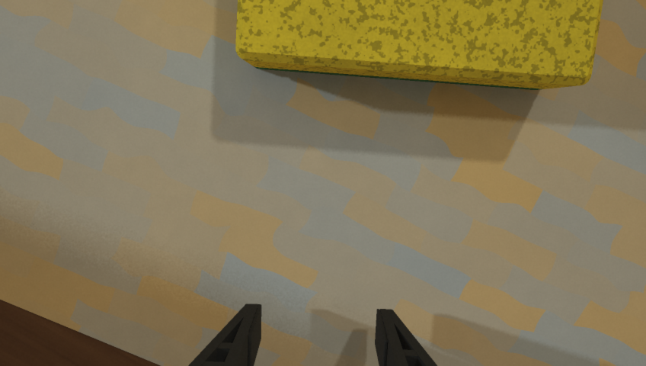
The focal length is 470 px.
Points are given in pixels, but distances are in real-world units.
Query: How far off is pixel 513,318 from pixel 396,246? Reply in plain English.
Result: About 1.9 in, straight-line.
Query: Estimate how far from the lens pixel 427,156 is. Reply in plain English.
Result: I'd estimate 6.1 in.
Query: How much distance separates the camera from pixel 513,318? Reply in plain English.
Result: Roughly 6.5 in from the viewpoint.
Query: From where this photo was taken, how far away is pixel 638,47? Reply in plain English.
Result: It's 5.9 in away.
